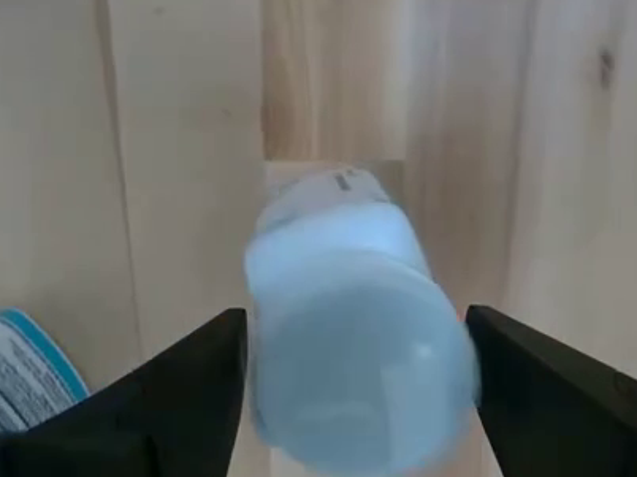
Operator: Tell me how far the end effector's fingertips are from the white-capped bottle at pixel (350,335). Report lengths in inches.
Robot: 0.9 in.
